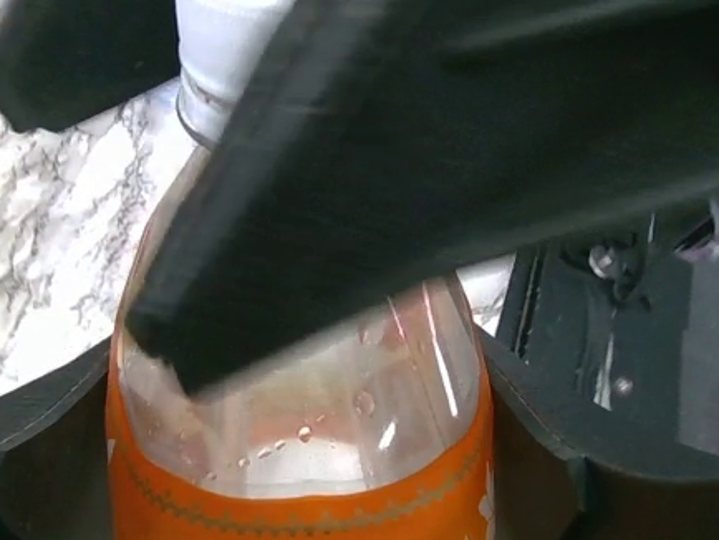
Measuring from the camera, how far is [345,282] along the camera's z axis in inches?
2.40

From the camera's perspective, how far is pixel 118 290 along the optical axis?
0.392 m

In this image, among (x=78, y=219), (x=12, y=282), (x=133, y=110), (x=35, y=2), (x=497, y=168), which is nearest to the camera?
(x=497, y=168)

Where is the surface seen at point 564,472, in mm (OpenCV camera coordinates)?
(22, 22, 73)

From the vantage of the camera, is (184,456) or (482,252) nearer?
(482,252)

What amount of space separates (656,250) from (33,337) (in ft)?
1.529

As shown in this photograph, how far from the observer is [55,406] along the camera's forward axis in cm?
9.1

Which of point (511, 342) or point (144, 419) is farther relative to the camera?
point (511, 342)

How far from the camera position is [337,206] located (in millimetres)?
55

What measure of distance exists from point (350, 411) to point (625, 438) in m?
0.035

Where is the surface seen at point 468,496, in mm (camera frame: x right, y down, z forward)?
(15, 32, 93)

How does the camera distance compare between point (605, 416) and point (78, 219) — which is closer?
point (605, 416)

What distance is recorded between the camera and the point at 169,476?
0.294 feet

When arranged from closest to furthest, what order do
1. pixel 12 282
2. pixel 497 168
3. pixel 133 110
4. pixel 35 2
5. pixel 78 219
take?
pixel 497 168
pixel 35 2
pixel 12 282
pixel 78 219
pixel 133 110

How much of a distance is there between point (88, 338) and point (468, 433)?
0.329 meters

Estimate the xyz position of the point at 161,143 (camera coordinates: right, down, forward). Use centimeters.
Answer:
(-13.8, -8.9, 44.6)

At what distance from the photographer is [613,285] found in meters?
0.507

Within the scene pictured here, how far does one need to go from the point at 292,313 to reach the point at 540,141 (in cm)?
3.2

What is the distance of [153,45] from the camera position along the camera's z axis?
3.94 inches

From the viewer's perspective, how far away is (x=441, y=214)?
0.064 metres

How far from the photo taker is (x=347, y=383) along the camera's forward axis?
3.58 inches

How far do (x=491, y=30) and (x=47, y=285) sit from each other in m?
0.382
